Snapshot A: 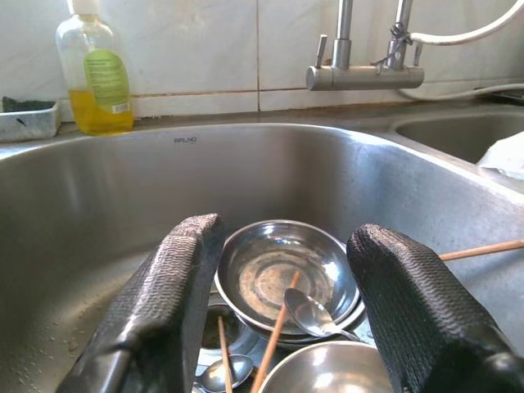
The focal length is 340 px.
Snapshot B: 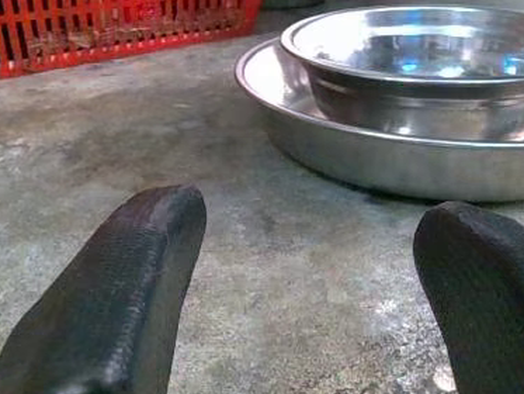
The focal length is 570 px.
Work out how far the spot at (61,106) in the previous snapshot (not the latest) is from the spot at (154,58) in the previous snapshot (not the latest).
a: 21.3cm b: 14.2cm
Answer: b: 14.2cm
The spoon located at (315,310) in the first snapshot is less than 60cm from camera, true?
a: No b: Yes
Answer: b: Yes
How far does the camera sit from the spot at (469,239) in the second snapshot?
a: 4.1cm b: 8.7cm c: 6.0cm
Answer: b: 8.7cm
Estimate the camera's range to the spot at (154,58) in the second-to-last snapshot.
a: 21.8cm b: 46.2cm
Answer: b: 46.2cm
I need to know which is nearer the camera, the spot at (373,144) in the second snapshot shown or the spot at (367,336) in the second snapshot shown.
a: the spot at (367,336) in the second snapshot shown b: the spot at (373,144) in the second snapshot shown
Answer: a: the spot at (367,336) in the second snapshot shown
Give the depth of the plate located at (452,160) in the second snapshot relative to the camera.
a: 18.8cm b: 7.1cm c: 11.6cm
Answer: a: 18.8cm
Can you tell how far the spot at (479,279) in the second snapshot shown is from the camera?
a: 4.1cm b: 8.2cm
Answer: b: 8.2cm
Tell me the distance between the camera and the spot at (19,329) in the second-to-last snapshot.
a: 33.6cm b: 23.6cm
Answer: a: 33.6cm
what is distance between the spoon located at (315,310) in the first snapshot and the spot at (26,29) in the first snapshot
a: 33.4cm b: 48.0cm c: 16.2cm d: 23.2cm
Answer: b: 48.0cm
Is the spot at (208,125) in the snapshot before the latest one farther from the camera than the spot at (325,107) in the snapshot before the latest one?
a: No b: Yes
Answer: a: No
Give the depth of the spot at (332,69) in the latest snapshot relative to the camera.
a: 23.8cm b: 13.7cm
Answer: a: 23.8cm
